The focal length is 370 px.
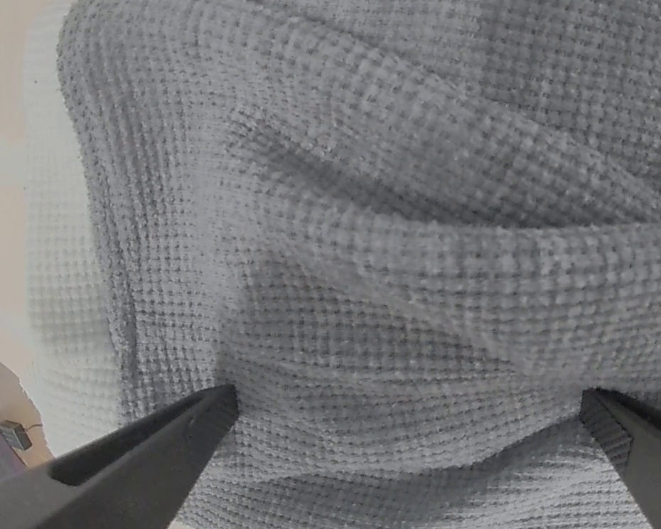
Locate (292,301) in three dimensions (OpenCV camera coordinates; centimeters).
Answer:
(-0.9, 0.8, 8.6)

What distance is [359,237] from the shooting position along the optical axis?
69 millimetres

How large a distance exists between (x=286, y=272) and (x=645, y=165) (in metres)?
0.083

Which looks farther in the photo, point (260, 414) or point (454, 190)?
point (260, 414)

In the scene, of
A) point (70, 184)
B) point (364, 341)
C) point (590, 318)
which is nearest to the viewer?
point (590, 318)

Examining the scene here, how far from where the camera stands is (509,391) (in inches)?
3.08

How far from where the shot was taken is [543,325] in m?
0.059

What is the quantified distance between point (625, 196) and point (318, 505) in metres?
0.114

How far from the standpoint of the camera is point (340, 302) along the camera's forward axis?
8.3 centimetres

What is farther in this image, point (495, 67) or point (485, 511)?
point (485, 511)

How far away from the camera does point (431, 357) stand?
0.077 metres

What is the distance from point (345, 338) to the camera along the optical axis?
0.082m

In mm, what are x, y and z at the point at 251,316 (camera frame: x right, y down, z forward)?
(-19, 12, 90)

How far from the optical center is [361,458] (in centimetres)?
9.2

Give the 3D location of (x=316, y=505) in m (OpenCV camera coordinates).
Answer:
(-0.006, 0.071, 0.101)

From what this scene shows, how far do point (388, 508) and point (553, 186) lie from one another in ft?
0.306

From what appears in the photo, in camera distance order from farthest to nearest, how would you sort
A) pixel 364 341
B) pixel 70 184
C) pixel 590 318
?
pixel 70 184 > pixel 364 341 > pixel 590 318

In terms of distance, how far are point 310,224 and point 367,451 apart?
6.0cm

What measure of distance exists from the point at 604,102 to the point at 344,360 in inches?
3.10

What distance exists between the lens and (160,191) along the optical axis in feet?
0.300

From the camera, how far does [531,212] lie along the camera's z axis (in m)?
0.063

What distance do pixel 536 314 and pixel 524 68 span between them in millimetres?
48

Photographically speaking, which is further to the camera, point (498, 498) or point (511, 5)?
point (498, 498)
